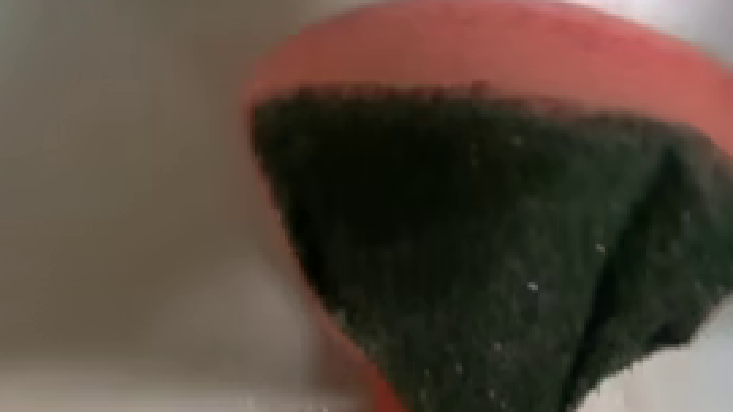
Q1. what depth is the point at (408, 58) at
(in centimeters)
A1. About 9.3 centimeters.

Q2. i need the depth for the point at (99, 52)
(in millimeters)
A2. About 95 millimeters.

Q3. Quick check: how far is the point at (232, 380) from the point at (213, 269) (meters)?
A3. About 0.014 meters.

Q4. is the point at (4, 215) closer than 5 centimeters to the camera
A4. No.

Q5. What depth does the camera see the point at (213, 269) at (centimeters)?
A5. About 10.3 centimeters.

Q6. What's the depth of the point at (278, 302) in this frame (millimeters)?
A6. About 104 millimeters.

